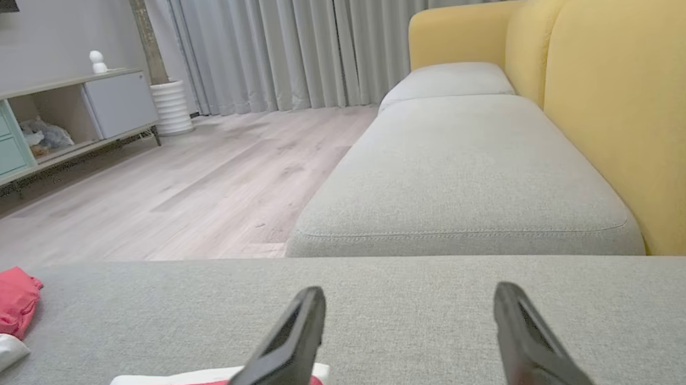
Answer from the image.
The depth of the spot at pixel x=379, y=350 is 0.32 m.
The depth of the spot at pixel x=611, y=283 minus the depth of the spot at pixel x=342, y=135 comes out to -2.48 m.
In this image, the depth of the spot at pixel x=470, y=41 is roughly 2.76 m.
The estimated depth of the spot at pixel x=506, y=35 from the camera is 2.58 m.
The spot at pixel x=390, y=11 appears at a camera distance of 3.63 m.
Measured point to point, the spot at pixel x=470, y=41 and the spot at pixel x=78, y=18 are 2.51 m apart.
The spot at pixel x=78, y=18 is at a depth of 3.10 m.
